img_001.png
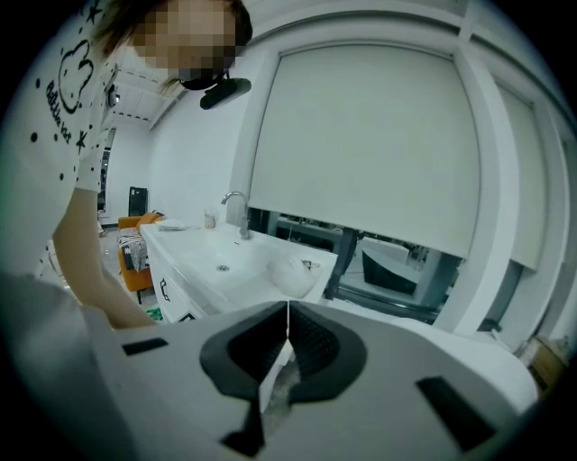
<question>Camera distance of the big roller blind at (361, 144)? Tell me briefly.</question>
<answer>Approximately 63.1 cm.</answer>
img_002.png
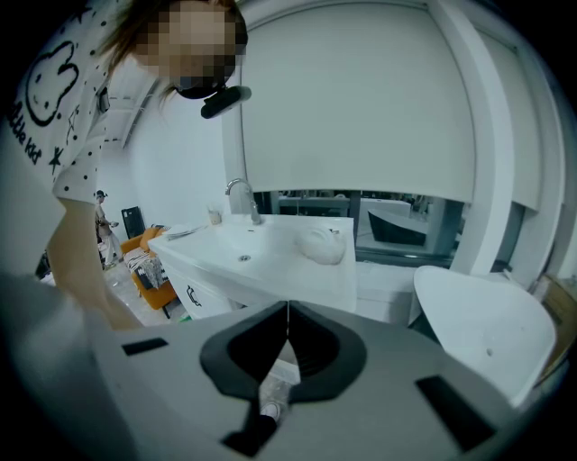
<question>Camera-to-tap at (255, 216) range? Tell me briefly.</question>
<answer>Approximately 69.7 cm.</answer>
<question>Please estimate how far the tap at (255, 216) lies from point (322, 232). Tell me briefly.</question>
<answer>~41.7 cm</answer>
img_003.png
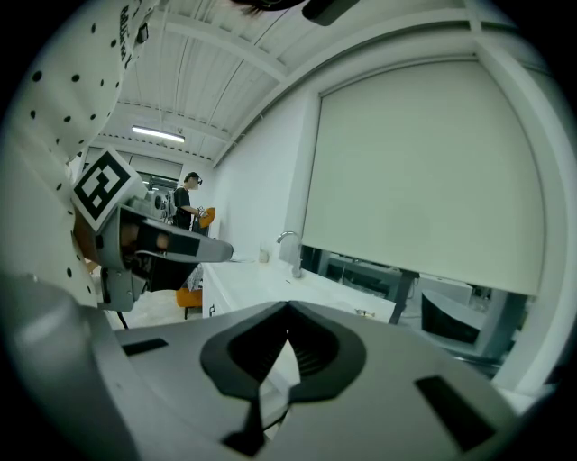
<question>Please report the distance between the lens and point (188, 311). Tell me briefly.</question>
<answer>Estimated at 106.1 cm.</answer>
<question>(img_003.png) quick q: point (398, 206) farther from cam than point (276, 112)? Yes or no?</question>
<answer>No.</answer>
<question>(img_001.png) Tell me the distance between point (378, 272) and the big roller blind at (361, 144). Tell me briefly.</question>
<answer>Just about 109.7 cm.</answer>
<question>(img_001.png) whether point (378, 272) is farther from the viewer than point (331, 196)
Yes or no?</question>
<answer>Yes.</answer>
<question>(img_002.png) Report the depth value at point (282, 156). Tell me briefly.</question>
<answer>78.4 cm.</answer>
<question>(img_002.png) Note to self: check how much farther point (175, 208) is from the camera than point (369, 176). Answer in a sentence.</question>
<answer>Point (175, 208) sits 55.3 cm further back.</answer>
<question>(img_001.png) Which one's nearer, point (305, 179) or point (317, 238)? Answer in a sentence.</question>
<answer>Point (305, 179) is closer.</answer>
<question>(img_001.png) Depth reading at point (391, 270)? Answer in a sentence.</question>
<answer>It's 104.7 cm away.</answer>
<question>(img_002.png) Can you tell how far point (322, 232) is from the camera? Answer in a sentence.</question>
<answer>That's 39.6 cm.</answer>
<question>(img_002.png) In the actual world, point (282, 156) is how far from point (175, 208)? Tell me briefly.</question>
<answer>About 127.0 cm.</answer>
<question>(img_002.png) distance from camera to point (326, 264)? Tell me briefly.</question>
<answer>About 36.2 cm.</answer>
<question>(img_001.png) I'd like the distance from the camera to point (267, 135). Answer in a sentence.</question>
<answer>The depth is 88.3 cm.</answer>
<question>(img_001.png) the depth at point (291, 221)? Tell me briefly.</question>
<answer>Estimated at 152.6 cm.</answer>
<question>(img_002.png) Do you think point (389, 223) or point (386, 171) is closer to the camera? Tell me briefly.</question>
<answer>Closer: point (386, 171)</answer>
